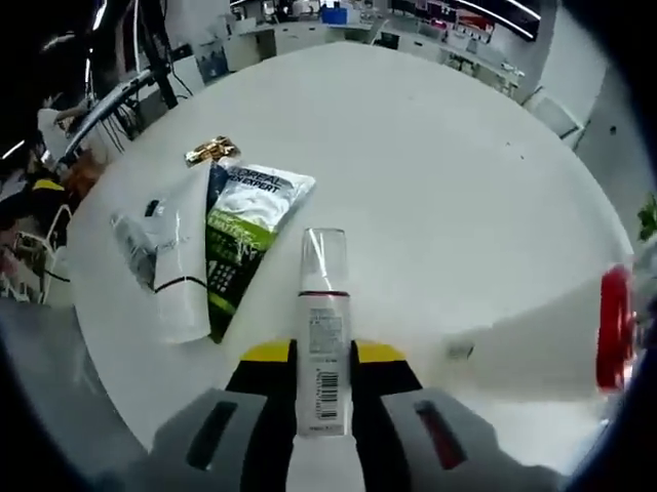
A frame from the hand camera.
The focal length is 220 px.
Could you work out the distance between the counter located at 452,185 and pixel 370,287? Approx. 151 mm
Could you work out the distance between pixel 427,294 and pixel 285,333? Approx. 107 mm
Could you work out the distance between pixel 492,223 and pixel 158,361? Approx. 341 mm
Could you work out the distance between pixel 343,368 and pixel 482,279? Approx. 143 mm
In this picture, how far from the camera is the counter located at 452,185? Approx. 200 mm
